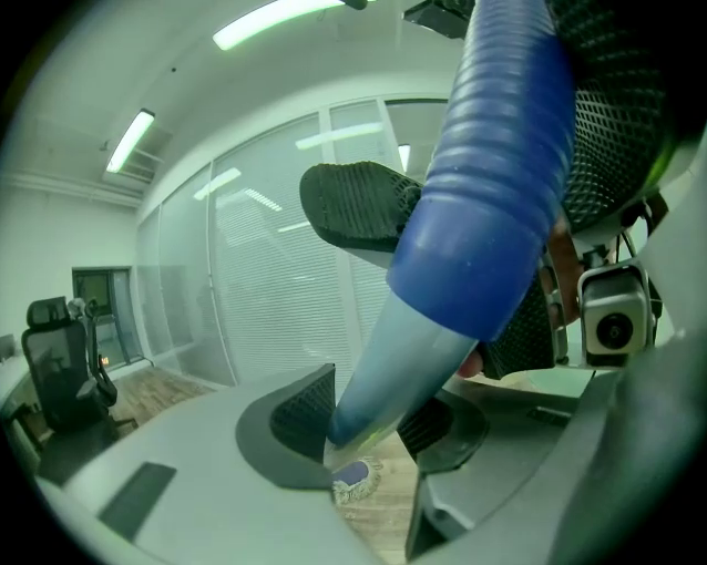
Does the point at (272, 371) fall at a range of less than 0.75 m from the camera? No
Find the depth of the point at (273, 285). 1.166 m
In three-dimensional space, how far apart are the point at (297, 302) and the point at (273, 285)? 0.235 m
